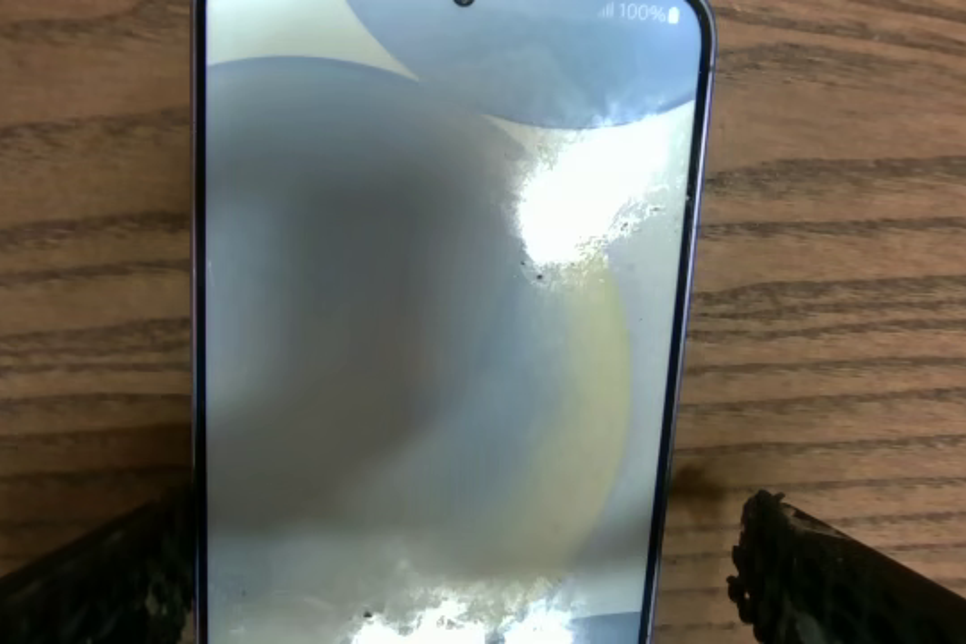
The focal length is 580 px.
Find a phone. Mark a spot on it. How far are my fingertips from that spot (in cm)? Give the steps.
Where the fingertips would meet: at (471, 529), depth ≈ 9.5 cm
Phone: at (449, 145), depth ≈ 9.1 cm
Forward = object depth − fingertip depth = 9.1 − 9.5 = -0.4 cm
Right of the fingertips ≈ -0.3 cm
Down from the fingertips ≈ -6.1 cm
Distance = √(forward² + right² + down²) = √((-0.4)² + (-0.3)² + (-6.1)²) = 6.1 cm
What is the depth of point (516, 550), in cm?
10.1
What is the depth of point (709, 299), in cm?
10.1
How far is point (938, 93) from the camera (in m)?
0.10
